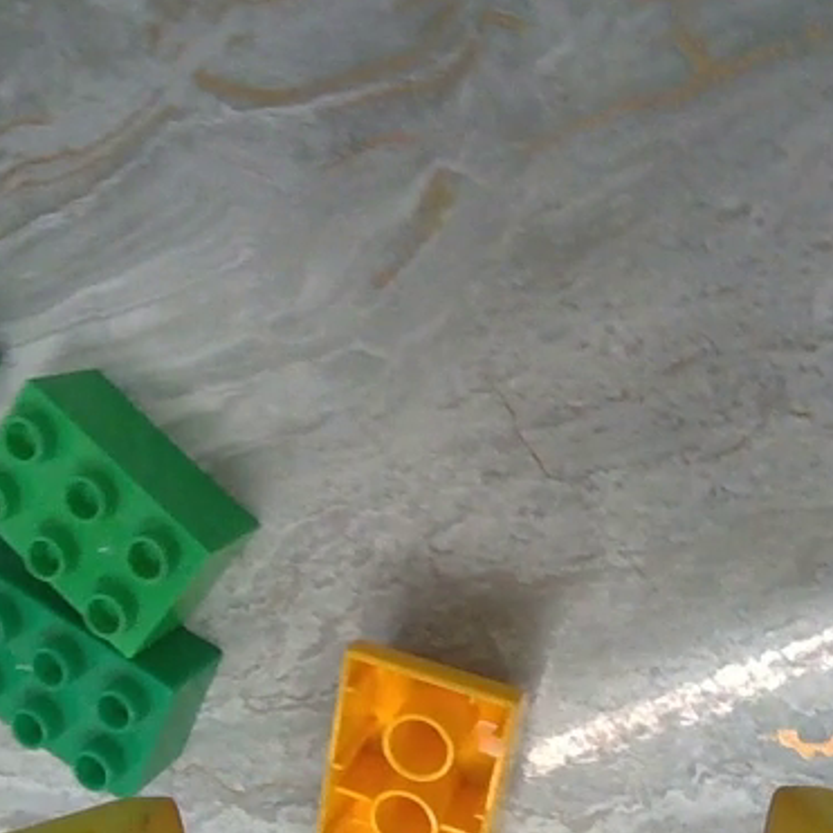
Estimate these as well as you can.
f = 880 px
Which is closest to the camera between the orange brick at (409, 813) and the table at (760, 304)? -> I'd say the table.
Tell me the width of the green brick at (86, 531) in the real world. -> Probably around 4.6 centimeters.
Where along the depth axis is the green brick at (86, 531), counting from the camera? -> About 16.9 centimeters.
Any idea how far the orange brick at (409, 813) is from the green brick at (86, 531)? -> 8.2 centimeters or so.
